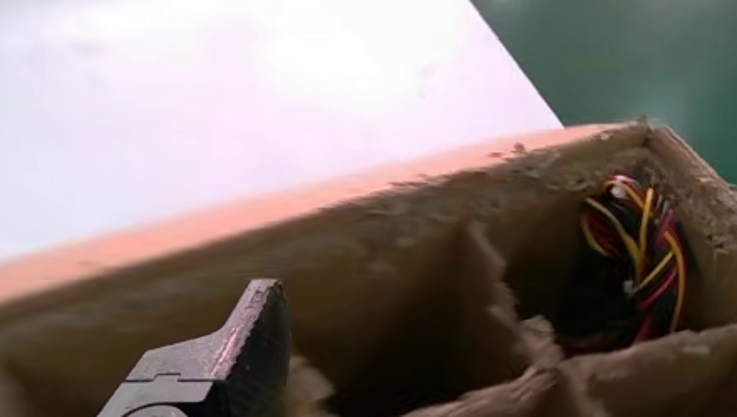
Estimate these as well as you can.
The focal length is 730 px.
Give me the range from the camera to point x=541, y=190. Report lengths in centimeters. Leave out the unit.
32.9
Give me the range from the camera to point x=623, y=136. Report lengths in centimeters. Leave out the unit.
33.8
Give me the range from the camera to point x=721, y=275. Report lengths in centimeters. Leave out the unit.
30.0
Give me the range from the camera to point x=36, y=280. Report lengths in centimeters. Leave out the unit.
28.7
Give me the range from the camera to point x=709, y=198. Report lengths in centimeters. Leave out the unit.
30.9
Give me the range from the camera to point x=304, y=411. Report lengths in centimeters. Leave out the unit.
26.4
